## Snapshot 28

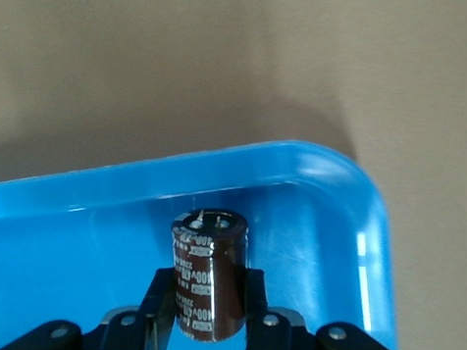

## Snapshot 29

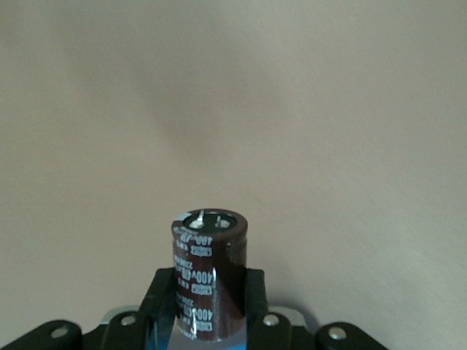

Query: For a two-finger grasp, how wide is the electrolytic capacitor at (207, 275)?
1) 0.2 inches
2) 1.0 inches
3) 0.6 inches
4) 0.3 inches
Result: 2
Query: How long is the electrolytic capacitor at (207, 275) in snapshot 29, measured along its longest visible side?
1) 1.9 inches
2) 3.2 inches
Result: 1
